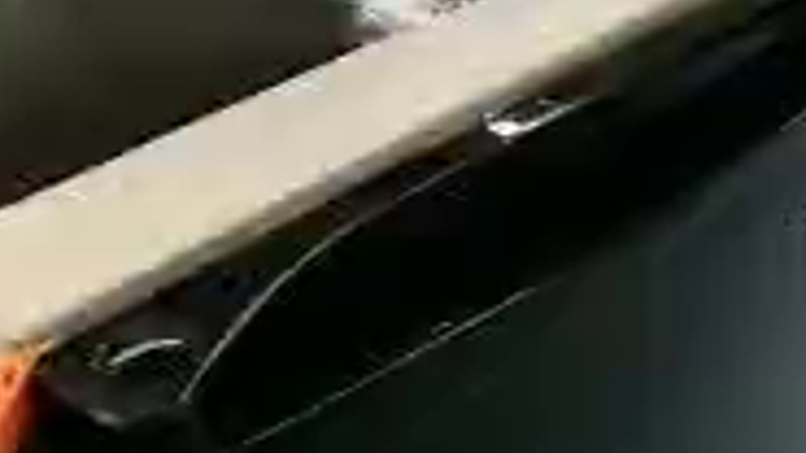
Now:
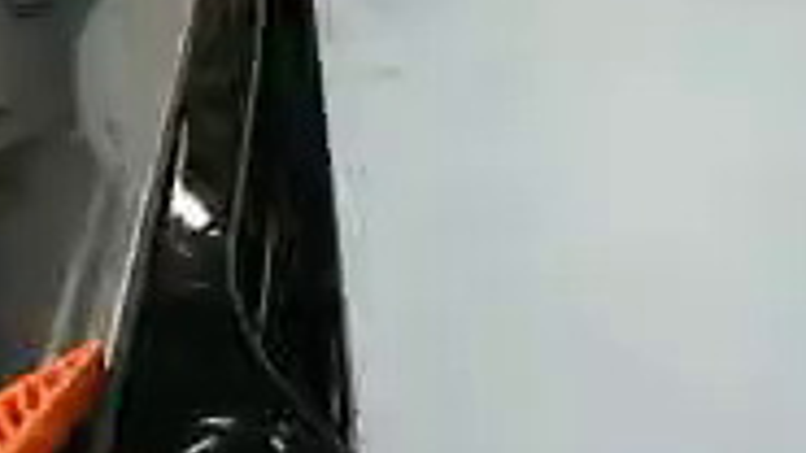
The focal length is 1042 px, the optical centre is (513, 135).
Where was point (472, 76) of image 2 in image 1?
out of view
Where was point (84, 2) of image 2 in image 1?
hidden
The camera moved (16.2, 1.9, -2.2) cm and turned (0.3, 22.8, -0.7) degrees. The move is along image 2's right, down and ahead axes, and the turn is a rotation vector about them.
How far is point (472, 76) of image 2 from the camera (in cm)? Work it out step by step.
In image 1: out of view, so can't triangulate
Estimated depth ≈ 234.7 cm
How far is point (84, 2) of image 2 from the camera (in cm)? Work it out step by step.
In image 1: hidden, so can't triangulate
Estimated depth ≈ 56.1 cm
